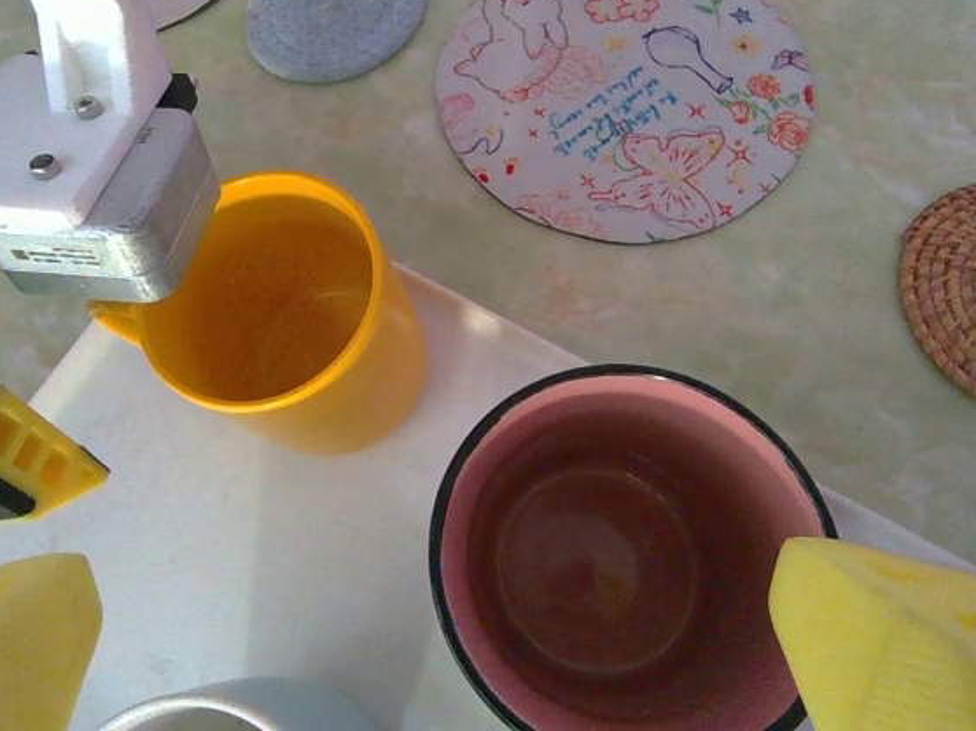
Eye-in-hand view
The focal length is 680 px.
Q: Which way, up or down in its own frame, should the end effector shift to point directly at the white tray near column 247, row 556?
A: For pointing at the white tray near column 247, row 556, the required vertical shift in the tool frame is down.
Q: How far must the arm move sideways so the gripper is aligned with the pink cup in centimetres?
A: The lateral offset of the pink cup from the gripper fingertips is 7.3 centimetres to the right.
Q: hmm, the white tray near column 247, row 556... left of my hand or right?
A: With respect to the fingers, the white tray is located on the left.
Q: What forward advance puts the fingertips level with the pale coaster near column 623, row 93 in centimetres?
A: Ignoring sideways offset, the pale coaster near column 623, row 93 is ahead of the fingertips along the gripper's axis by 27.6 centimetres.
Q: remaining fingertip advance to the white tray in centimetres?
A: For the fingertips to be even with the white tray, the arm must advance 14.1 centimetres.
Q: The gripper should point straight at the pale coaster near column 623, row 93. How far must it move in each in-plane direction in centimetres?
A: Pointing the fingers straight at the pale coaster near column 623, row 93 calls for a shift of 9.7 centimetres to the right and 3.0 centimetres up.
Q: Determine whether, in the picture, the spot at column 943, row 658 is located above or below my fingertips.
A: The spot at column 943, row 658 appears below the fingertips in the picture.
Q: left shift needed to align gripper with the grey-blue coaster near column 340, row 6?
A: yes
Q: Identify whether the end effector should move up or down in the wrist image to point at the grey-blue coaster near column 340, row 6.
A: Going by the hand-eye camera, the hand must shift toward the grey-blue coaster near column 340, row 6 up.
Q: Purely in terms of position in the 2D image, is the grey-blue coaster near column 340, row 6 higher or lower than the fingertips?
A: The grey-blue coaster near column 340, row 6 is higher in the 2D image.
